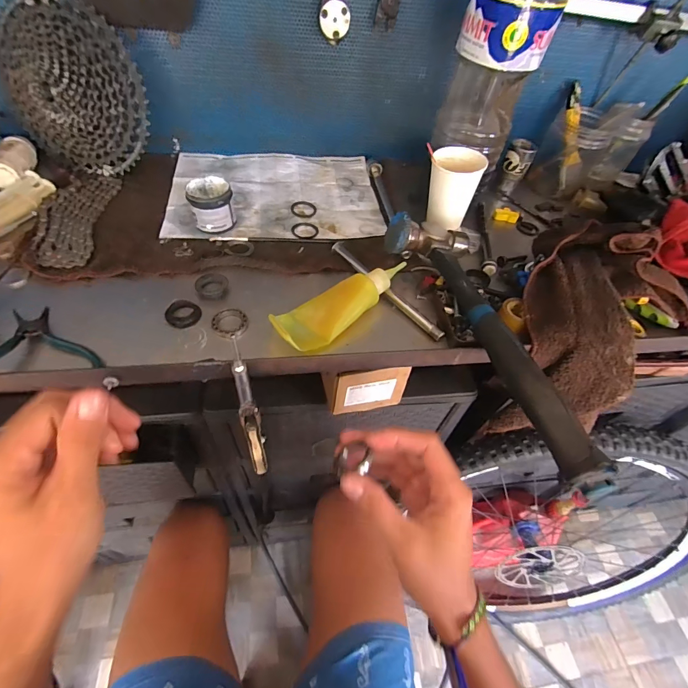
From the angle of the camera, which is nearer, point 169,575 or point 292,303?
point 292,303

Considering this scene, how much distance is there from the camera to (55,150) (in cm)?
51.8

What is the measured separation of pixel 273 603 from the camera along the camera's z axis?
95.5 centimetres

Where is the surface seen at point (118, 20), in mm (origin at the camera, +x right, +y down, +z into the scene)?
(-267, -383, 434)

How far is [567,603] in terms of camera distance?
947mm

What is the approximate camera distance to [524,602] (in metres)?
0.96

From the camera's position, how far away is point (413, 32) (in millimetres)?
505

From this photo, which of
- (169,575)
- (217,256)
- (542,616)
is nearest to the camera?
(217,256)

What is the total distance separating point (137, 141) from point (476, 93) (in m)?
0.45

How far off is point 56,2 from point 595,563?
162.7 centimetres

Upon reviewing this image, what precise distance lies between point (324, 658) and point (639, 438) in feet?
1.89

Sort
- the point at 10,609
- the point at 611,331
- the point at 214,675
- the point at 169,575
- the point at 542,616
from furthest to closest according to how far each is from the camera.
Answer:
the point at 542,616, the point at 169,575, the point at 214,675, the point at 611,331, the point at 10,609

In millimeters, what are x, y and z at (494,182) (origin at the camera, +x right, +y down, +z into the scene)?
(260, -278, 631)

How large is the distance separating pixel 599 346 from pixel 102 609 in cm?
123.3

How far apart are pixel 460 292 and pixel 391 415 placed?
0.684ft

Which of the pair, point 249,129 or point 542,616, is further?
point 542,616

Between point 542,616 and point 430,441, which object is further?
point 542,616

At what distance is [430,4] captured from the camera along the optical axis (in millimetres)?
482

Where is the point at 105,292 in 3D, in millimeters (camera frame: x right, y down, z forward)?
(-263, -57, 404)

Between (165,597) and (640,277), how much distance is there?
0.75 metres

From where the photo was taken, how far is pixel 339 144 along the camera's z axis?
1.986 feet

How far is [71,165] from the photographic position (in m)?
0.52

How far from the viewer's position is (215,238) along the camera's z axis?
1.518 ft
